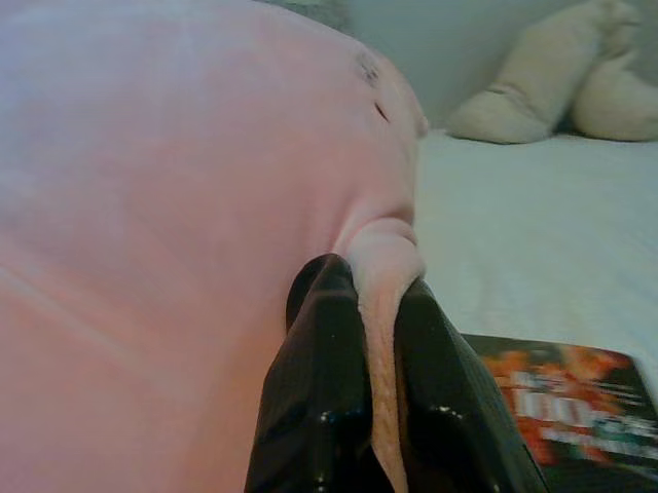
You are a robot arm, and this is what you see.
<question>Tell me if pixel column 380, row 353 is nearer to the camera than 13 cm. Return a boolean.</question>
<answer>True</answer>
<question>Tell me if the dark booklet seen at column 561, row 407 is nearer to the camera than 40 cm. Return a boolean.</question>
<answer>True</answer>
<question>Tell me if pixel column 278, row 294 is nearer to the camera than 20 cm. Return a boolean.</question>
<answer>True</answer>
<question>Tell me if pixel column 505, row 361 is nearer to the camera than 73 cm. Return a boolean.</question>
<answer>True</answer>
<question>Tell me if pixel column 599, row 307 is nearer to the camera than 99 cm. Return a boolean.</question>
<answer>True</answer>
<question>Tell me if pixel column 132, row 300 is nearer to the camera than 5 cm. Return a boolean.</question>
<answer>False</answer>
